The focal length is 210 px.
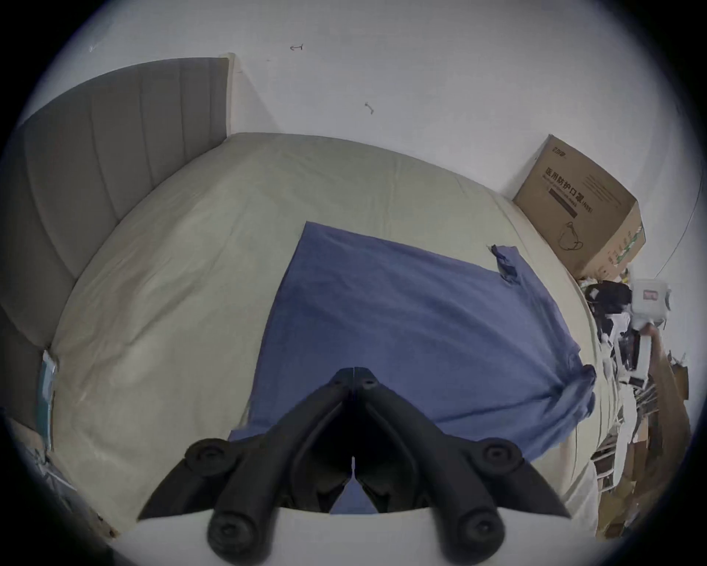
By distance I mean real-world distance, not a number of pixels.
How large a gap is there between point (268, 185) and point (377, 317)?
0.36 metres

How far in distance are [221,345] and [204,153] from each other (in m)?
0.71

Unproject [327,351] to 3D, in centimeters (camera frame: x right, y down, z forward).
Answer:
(-2.8, 7.2, 21.4)

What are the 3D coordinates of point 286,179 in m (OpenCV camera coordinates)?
(-0.155, -0.239, 0.427)

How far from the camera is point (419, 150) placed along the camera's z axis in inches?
30.85

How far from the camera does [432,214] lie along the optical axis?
0.47 m

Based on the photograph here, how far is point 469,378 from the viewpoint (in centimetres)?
22.7

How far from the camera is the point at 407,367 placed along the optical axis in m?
0.22

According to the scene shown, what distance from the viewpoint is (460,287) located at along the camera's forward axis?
32.7 centimetres

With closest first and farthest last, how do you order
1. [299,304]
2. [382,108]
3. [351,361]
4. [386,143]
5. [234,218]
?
[351,361]
[299,304]
[234,218]
[382,108]
[386,143]

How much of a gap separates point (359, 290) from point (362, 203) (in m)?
0.23

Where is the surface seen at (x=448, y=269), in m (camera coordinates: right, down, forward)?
(0.168, -0.026, 0.349)

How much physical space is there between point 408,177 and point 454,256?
35.5 centimetres

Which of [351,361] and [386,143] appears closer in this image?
[351,361]

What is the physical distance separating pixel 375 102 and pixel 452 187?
0.46m

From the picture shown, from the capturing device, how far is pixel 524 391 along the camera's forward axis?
0.739 ft

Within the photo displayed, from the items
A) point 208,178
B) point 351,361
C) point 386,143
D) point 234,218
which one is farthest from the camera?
point 386,143

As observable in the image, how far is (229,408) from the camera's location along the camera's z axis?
153 mm

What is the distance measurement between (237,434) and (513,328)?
1.400 feet

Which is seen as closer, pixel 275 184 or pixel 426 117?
pixel 275 184

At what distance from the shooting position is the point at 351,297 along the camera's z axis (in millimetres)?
264

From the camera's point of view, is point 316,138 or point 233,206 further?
point 316,138

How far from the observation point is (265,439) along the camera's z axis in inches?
2.07
